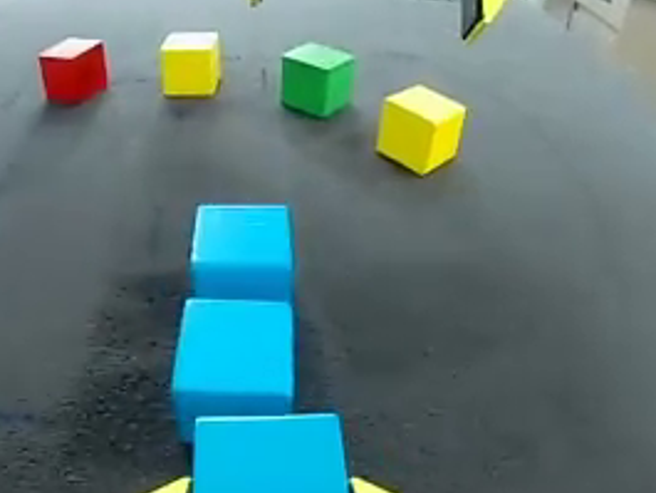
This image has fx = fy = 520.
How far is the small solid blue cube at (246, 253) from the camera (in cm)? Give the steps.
Physical span ≈ 3.0 cm
Opposite edges: (191, 253), (293, 253)
Apparent span = 293 − 191 = 102 px
Distance = focal length × physical span / apparent span = 520 × 3.0 / 102 = 15.3 cm
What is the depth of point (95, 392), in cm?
15.5
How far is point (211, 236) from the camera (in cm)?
16.0
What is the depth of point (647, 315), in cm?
18.4
